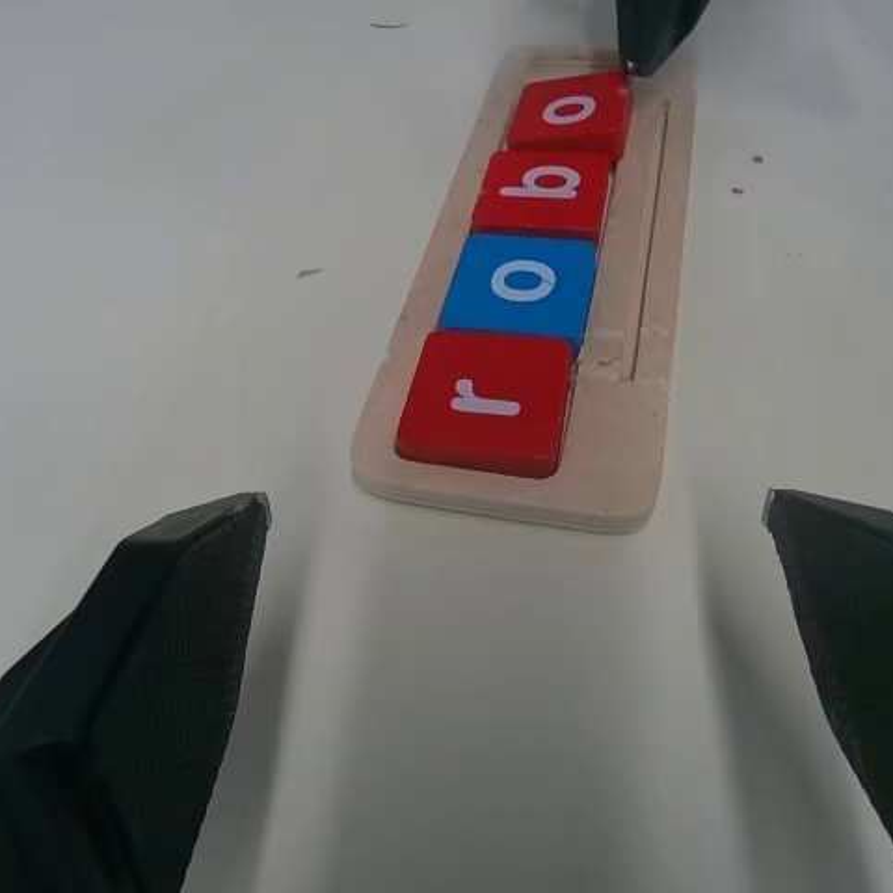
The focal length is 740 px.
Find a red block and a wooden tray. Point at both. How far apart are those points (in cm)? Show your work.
Red block: pixel (486, 404), depth ≈ 14.0 cm
Wooden tray: pixel (601, 488), depth ≈ 13.3 cm
Difference across the image ≈ 2.6 cm
Depth difference = 14.0 - 13.3 = 0.7 cm
Straight-line distance = √(difference across the image² + depth difference²) = √(2.6² + 0.7²) = 2.7 cm
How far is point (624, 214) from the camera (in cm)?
17.7
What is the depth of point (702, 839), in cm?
10.6
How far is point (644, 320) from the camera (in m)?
0.156
